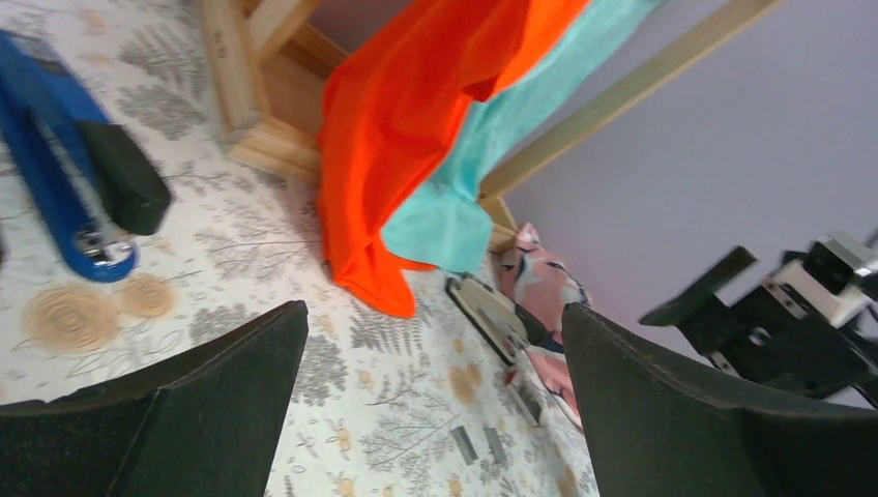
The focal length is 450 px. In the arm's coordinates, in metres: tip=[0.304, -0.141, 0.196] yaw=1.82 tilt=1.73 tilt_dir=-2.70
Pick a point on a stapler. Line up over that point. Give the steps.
Stapler: at (95, 185)
Where the gripper would land: (152, 490)
Error right in the picture ~ -0.114 m
Error up in the picture ~ 0.095 m
Picture right, in the arm's axes = (cos(yaw), sin(yaw)) = (cos(1.82), sin(1.82)) = (-0.247, 0.969)
Picture up, in the arm's axes = (-sin(yaw), cos(yaw)) = (-0.969, -0.247)
Move = error right * picture right + error up * picture up = -0.114 * (-0.247, 0.969) + 0.095 * (-0.969, -0.247) = (-0.064, -0.134) m
Target = tip + move = (0.304, -0.141) + (-0.064, -0.134) = (0.240, -0.275) m
Length of the move = sqrt((-0.064)**2 + (-0.134)**2) = 0.148 m
Lined up before the move (within 0.02 m)? 0.148 >= 0.02, so no
